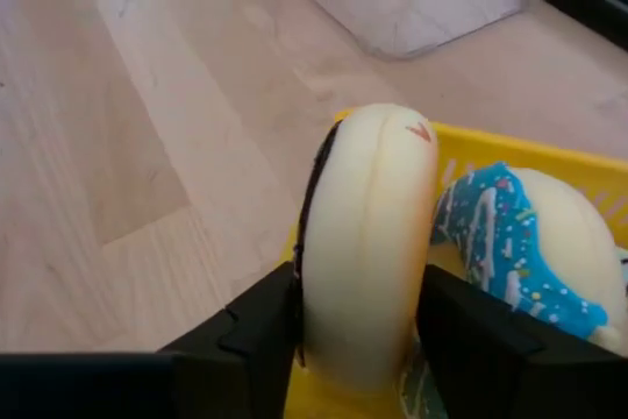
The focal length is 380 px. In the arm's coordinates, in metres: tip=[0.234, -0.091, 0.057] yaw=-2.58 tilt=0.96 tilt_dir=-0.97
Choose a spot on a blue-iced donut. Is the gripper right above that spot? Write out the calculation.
Blue-iced donut: pixel (526, 251)
Where the gripper would land: (354, 276)
Offset right in the image ≈ 0.038 m
Offset up in the image ≈ -0.006 m (measured parallel to the ground, though from here the point appears above the landing spot)
Image right, in the arm's axes = (cos(yaw), sin(yaw)) = (cos(-2.58), sin(-2.58)) = (-0.846, -0.533)
Image up, in the arm's axes = (-sin(yaw), cos(yaw)) = (0.533, -0.846)
Move = offset right * image right + offset up * image up = 0.038 * (-0.846, -0.533) + (-0.006) * (0.533, -0.846) = (-0.035, -0.015) m
Goal = tip + move = (0.234, -0.091) + (-0.035, -0.015) = (0.199, -0.106) m
Distance to move = sqrt((-0.035)^2 + (-0.015)^2) = 0.038 m
Lined up (within 0.02 m)? 0.038 >= 0.02, so no
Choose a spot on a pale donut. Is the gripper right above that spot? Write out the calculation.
Pale donut: pixel (365, 238)
Where the gripper would land: (354, 276)
Offset right in the image ≈ 0.001 m
Offset up in the image ≈ -0.009 m (measured parallel to the ground, though from here the point appears above the landing spot)
Image right, in the arm's axes = (cos(yaw), sin(yaw)) = (cos(-2.58), sin(-2.58)) = (-0.846, -0.533)
Image up, in the arm's axes = (-sin(yaw), cos(yaw)) = (0.533, -0.846)
Move = offset right * image right + offset up * image up = 0.001 * (-0.846, -0.533) + (-0.009) * (0.533, -0.846) = (-0.006, 0.007) m
Goal = tip + move = (0.234, -0.091) + (-0.006, 0.007) = (0.228, -0.084) m
Distance to move = sqrt((-0.006)^2 + 0.007^2) = 0.009 m
Lined up (within 0.02 m)? 0.009 < 0.02, so yes
